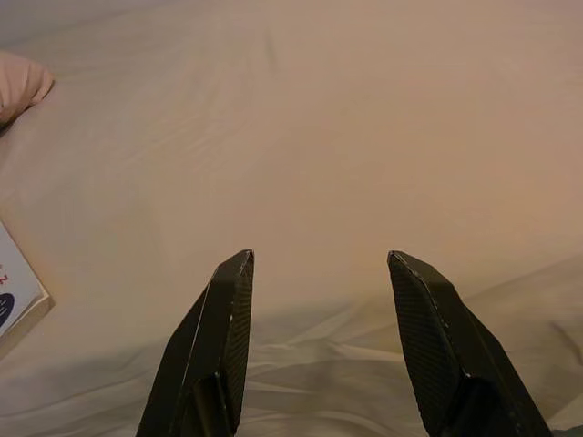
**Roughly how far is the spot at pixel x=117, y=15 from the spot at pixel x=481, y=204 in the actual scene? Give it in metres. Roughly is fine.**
about 0.85 metres

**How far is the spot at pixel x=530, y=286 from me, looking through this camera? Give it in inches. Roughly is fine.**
about 8 inches

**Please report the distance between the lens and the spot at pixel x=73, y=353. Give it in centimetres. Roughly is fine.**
about 22 centimetres

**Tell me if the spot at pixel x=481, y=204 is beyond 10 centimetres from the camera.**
yes

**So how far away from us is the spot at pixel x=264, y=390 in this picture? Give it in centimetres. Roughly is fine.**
about 22 centimetres

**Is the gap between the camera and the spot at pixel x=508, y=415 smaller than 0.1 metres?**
yes

